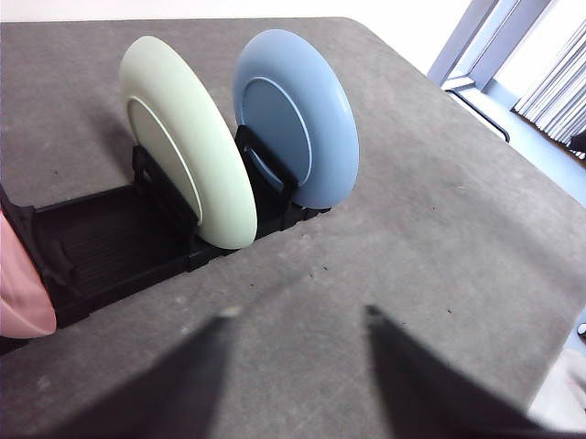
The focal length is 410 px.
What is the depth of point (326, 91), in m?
0.360
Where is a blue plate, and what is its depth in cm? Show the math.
Position in the image: (289, 96)
Edges: (248, 44), (351, 188)
Size in the image = √((351 − 248)² + (188 − 44)²) = 177 px
Real size ≈ 17.5 cm
Depth = focal length × real size ÷ size in the image = 410 × 17.5 ÷ 177 = 40.5 cm
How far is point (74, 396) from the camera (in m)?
0.316
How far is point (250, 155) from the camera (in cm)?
51.4
